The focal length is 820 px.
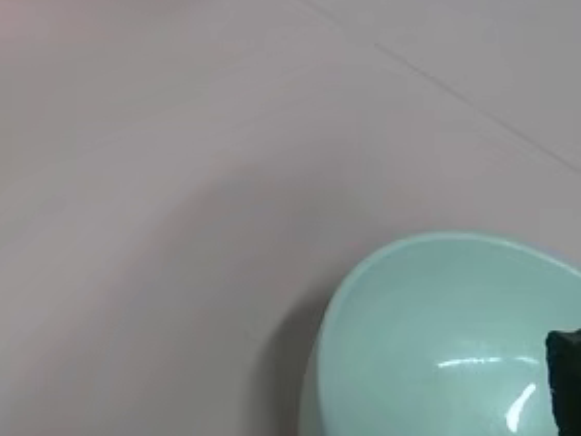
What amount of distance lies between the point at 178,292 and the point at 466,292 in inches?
3.47

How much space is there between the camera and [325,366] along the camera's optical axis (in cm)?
20.4

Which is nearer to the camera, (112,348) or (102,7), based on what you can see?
(112,348)

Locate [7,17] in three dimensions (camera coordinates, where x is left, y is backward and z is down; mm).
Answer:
(109, -309, -77)

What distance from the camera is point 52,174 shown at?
0.26 metres

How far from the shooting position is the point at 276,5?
393 millimetres

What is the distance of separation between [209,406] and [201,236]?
0.211ft

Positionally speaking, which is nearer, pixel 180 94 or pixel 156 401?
pixel 156 401

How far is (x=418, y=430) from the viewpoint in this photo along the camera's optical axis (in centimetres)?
24.6

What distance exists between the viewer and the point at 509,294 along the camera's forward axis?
26.2 centimetres

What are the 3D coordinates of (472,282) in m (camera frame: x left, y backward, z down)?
(-0.055, -0.256, 0.020)

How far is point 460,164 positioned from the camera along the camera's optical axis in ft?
1.20

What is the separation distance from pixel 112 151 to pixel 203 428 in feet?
0.36

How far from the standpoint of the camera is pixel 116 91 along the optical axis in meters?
0.30

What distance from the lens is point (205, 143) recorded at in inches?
12.01

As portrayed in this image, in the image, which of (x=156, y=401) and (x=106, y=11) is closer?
(x=156, y=401)

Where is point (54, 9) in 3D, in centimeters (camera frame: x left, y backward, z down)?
(9.4, -32.4, -8.4)

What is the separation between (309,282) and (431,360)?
48 millimetres

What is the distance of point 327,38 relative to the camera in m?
0.39

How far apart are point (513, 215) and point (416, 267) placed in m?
0.13
